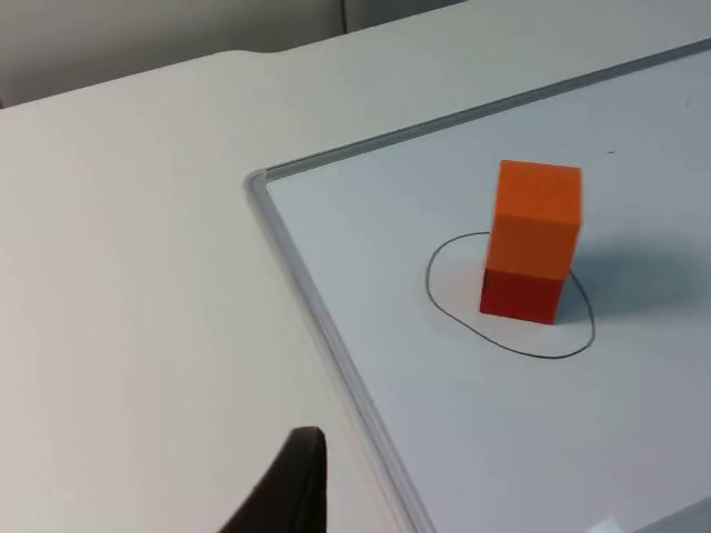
Input: narrower than 10 cm, the orange cube located at [536, 218]?
Output: yes
Input: Next: overall length of the orange cube located at [536, 218]. Use centimetres. A rough figure will do. Number only.
Output: 11
Input: Work out how far the bare white table located at [134, 279] is from the camera's viewpoint. Use centimetres. A rough figure will do. Number only.
Output: 52
